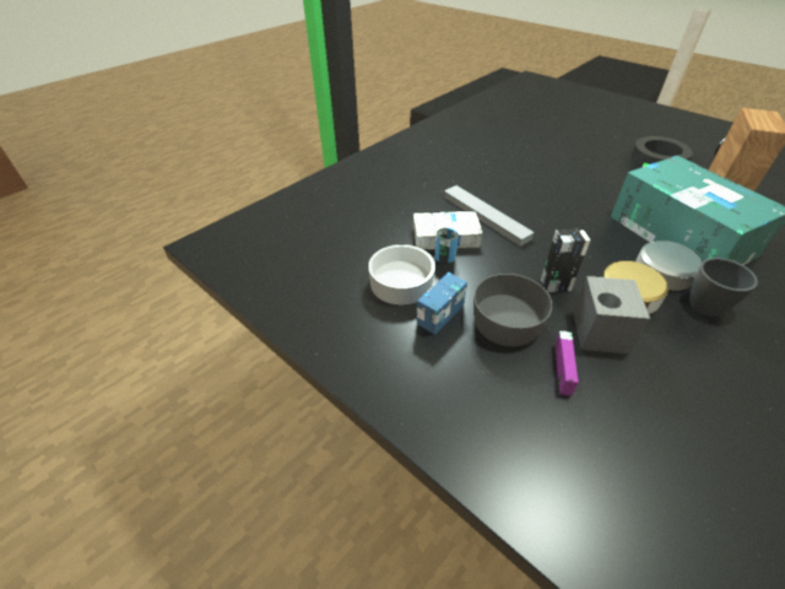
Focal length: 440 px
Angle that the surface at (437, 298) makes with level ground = 1°
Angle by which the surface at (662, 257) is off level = 0°
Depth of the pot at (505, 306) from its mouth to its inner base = 37 mm
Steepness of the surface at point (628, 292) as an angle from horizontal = 0°
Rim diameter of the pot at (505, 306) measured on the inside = 100 mm
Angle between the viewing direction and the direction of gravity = 46°
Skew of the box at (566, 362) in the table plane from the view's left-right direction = 80°
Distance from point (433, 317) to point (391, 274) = 132 mm
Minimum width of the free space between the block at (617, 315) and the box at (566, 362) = 19 mm
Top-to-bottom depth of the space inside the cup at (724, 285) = 56 mm
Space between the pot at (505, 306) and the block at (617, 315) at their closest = 43 mm
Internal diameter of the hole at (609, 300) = 29 mm
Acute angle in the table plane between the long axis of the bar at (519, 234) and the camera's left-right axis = 53°
